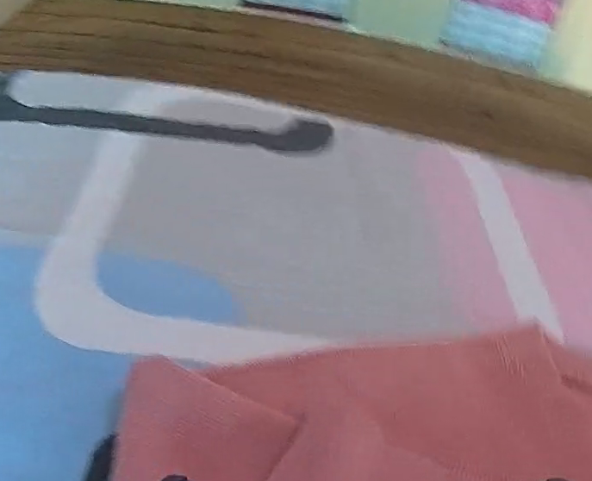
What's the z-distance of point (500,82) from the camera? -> 172.3 centimeters
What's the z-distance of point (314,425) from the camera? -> 22.7 centimeters
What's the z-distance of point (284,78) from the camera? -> 144.0 centimeters
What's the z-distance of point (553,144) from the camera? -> 144.0 centimeters
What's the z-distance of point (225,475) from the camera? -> 20.3 centimeters
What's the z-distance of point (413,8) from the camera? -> 221.9 centimeters
